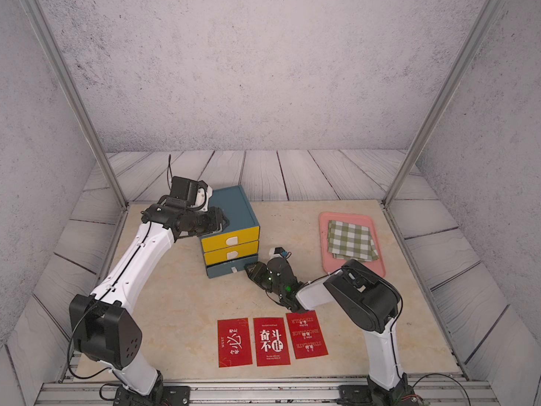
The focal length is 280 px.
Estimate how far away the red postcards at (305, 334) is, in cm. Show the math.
Physical size ≈ 10.0 cm
Edges: (290, 338), (320, 330)
Apparent size = √((320 − 290)² + (338 − 330)²) = 31 px
Depth = focal length × physical size ÷ apparent size = 280 × 10.0 ÷ 31 = 90.3 cm
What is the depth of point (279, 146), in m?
1.070
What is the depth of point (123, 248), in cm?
109.0
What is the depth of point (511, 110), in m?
0.698
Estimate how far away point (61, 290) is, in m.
0.849
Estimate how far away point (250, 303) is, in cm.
93.5
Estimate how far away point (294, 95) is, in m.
0.921
